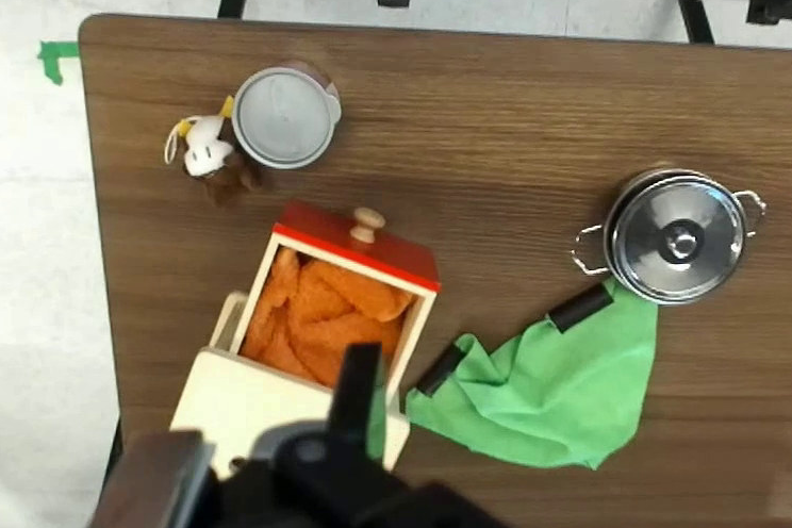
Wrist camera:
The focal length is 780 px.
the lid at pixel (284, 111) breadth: 65 millimetres
